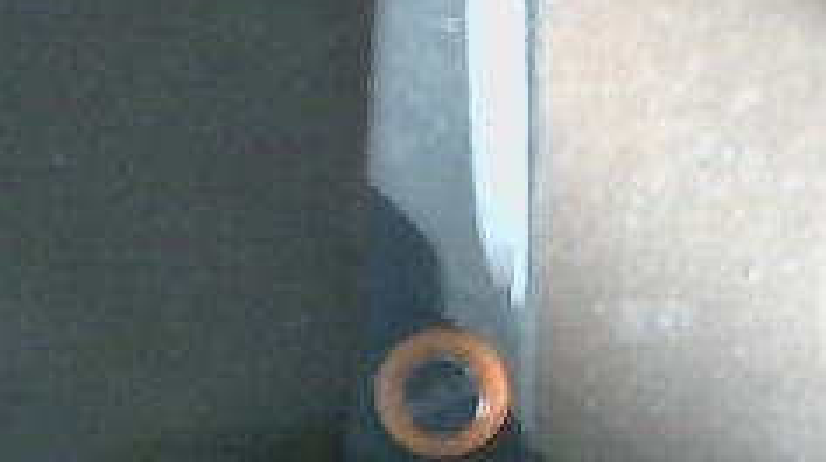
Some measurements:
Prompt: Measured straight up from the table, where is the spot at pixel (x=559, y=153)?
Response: about 0.0 cm

